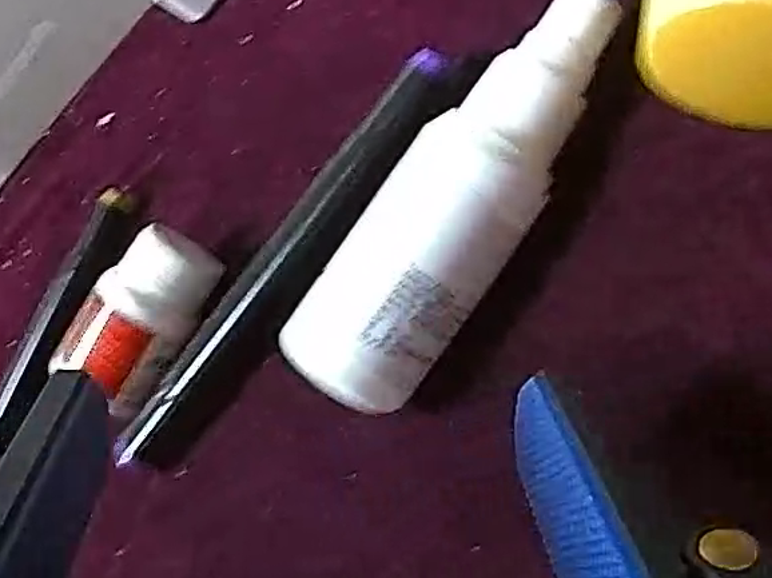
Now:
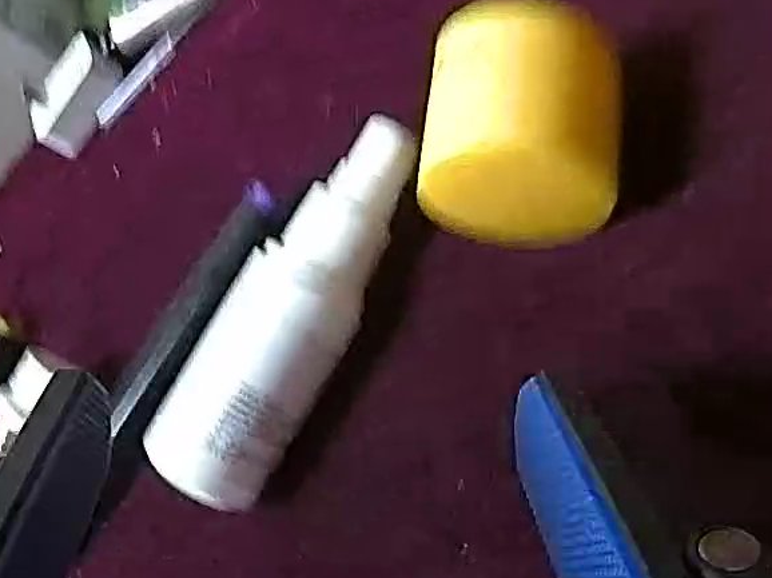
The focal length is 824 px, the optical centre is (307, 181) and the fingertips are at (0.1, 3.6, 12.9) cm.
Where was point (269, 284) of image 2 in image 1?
[445, 156]
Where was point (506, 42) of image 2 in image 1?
out of view
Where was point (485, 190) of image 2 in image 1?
[717, 56]
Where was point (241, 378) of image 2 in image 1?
[408, 260]
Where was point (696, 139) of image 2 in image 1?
out of view
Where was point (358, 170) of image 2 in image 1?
[553, 34]
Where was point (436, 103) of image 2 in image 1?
out of view
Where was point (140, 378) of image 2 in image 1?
[273, 264]
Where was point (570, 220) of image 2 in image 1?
out of view
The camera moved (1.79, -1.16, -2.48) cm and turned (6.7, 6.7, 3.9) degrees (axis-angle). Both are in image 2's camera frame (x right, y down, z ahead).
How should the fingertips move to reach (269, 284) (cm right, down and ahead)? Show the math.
In image 1: (445, 156)
Lens distortion: small
With the camera's turn undone = (445, 156) rotated by (-6.7, -6.7, -3.9) degrees = (349, 246)
Shift in x = 349 - 269 = 80 px
Pixels from centre = 349 - 307 = 42 px
Depth = (focal length * move right - pixels from centre * move ahead) / shift = (824 * 1.79 - 42 * (-2.48)) / 80 = (1474.96 - (-104.16)) / 80 = 1579.12 / 80 = 19.7 cm
Right of the camera = (x - centre x) * depth / focal length = (269 - 307) * 19.7 / 824 = -0.9 cm
Down from the camera = (y - centre y) * depth / focal length = (284 - 181) * 19.7 / 824 = 2.5 cm
Offset = (right, down, depth) - fingertips = (-0.9, 2.5, 19.7) - (0.1, 3.6, 12.9) = (-1.0, -1.1, 6.8) cm
If I closed now, would that point be between the fingertips? no
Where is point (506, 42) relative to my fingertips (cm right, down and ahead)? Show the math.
In image 1: out of view, so can't triangulate
Depth ≈ 14.9 cm
Right of the camera = (x - centre x) * depth / focal length = (506 - 307) * 14.9 / 824 = 3.6 cm
Down from the camera = (y - centre y) * depth / focal length = (42 - 181) * 14.9 / 824 = -2.5 cm
Offset = (right, down, depth) - fingertips = (3.6, -2.5, 14.9) - (0.1, 3.6, 12.9) = (3.5, -6.1, 2.0) cm
If I closed now, would that point be between the fingertips? no
